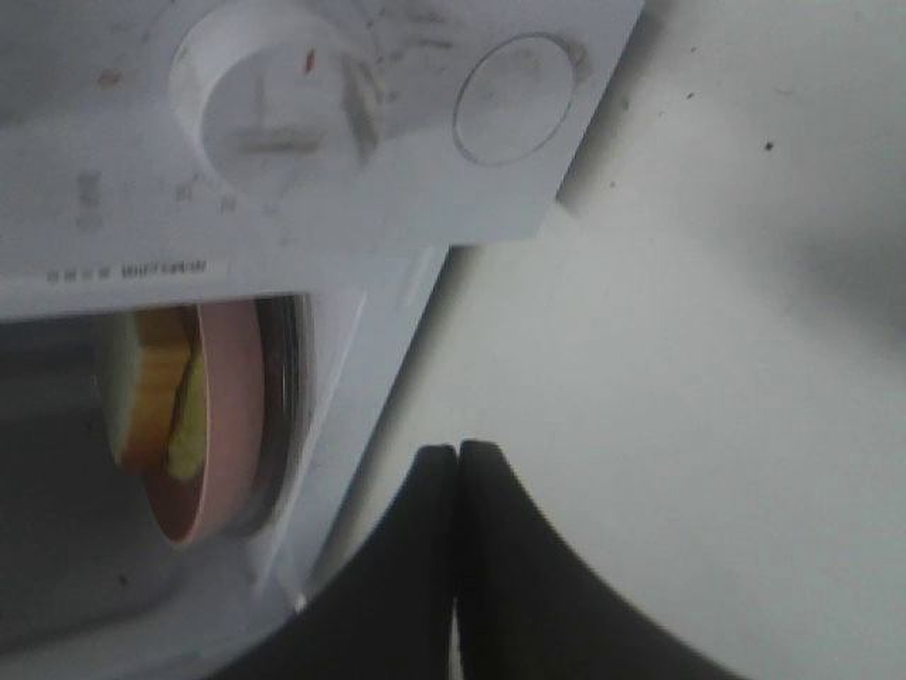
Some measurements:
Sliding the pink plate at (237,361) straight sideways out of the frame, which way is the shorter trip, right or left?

Left.

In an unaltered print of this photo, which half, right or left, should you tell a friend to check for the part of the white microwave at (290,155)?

Left.

